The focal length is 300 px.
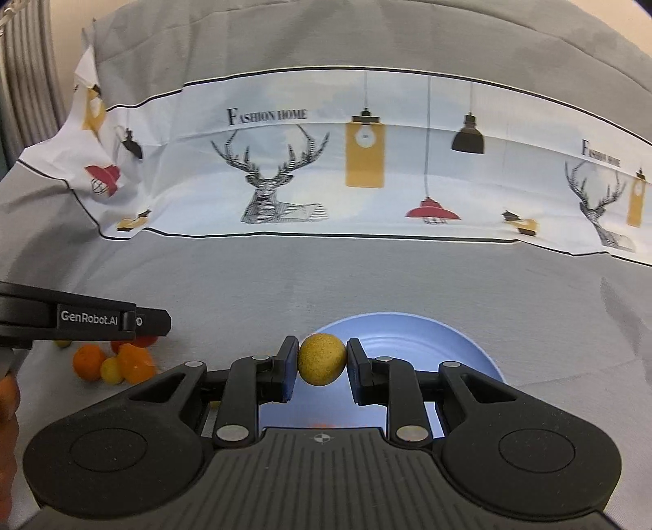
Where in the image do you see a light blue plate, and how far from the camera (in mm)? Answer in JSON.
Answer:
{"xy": [448, 343], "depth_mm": 249}

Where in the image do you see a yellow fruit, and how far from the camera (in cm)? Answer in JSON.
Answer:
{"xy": [322, 359], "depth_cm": 12.4}

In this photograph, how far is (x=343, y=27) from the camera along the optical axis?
34.6 cm

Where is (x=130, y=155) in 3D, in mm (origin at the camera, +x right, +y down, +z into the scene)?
(-338, -207, 427)

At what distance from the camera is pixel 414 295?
1.026 ft

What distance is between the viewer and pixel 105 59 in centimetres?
37.1

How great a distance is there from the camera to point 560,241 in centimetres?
36.6

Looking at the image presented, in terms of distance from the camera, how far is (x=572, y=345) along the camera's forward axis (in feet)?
0.806

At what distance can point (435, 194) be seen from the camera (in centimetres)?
44.9

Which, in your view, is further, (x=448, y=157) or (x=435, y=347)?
(x=448, y=157)

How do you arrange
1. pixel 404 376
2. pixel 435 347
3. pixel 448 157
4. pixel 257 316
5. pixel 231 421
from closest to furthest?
pixel 231 421
pixel 404 376
pixel 435 347
pixel 257 316
pixel 448 157

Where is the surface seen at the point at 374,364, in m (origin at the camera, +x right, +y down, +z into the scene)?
(0.018, 0.032, 0.103)

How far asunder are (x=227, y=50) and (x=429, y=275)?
447 millimetres

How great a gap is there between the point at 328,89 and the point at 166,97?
0.277 metres

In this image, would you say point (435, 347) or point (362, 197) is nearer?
point (435, 347)

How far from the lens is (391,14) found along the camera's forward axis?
327mm

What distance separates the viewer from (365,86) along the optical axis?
1.302 ft

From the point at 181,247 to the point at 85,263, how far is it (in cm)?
17.6

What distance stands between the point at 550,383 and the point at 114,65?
0.824 m
